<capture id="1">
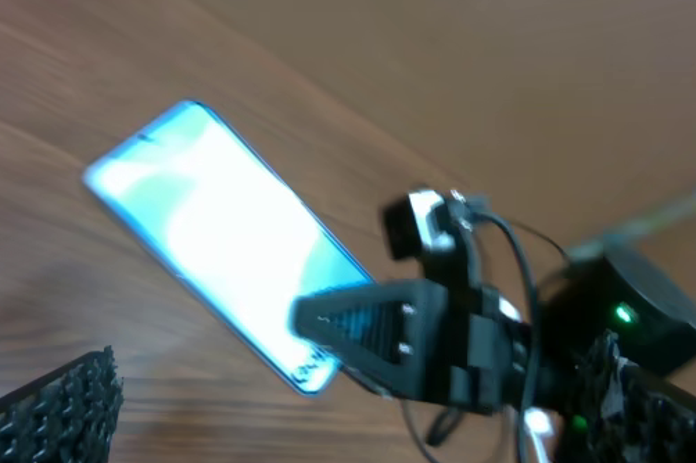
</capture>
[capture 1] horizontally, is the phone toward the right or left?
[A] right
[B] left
B
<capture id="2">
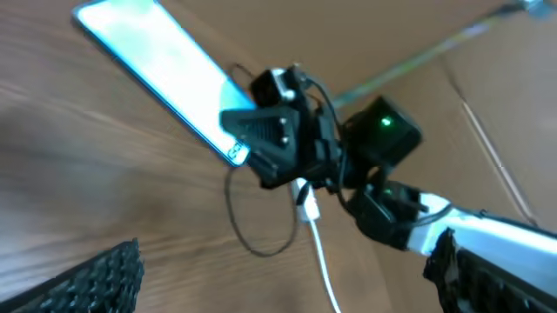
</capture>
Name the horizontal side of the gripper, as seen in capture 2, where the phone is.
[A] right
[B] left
B
